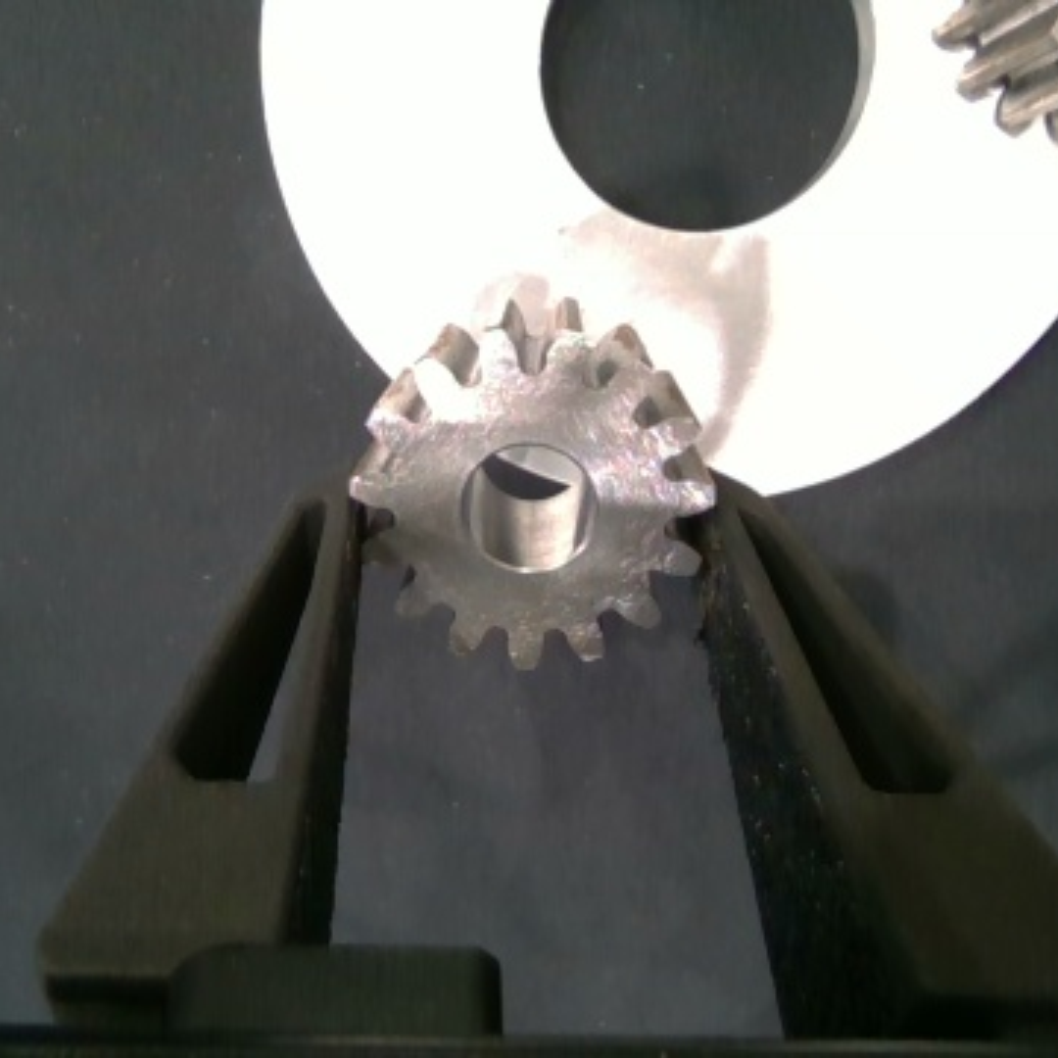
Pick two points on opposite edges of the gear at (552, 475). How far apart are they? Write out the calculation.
True size: about 3.9 cm
Endpoints: (396, 566), (681, 400)
Size in pixels = sqrt((681 - 396)^2 + (566 - 400)^2) = 330 px
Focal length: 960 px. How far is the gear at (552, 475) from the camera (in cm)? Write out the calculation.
Distance from the camera = focal length * true size / size in pixels = 960 * 3.9 / 330 = 11.3 cm
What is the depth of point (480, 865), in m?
0.19
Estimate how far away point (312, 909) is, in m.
0.08
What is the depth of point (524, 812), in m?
0.18
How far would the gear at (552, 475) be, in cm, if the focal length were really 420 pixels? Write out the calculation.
Distance from the camera = focal length * true size / size in pixels = 420 * 3.9 / 330 = 5.0 cm
